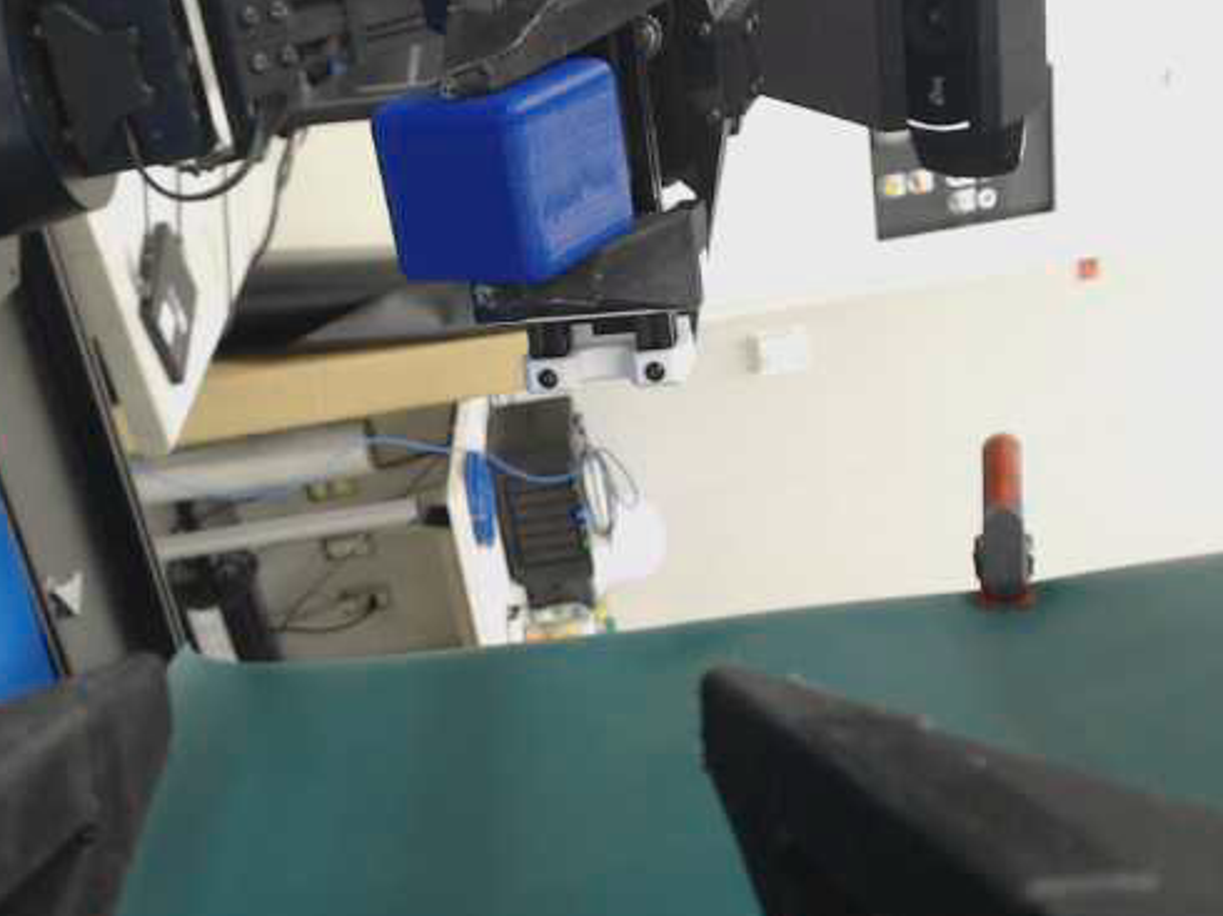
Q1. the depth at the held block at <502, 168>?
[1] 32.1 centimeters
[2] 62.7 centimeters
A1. [1] 32.1 centimeters

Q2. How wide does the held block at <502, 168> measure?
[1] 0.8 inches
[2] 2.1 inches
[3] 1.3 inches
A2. [2] 2.1 inches

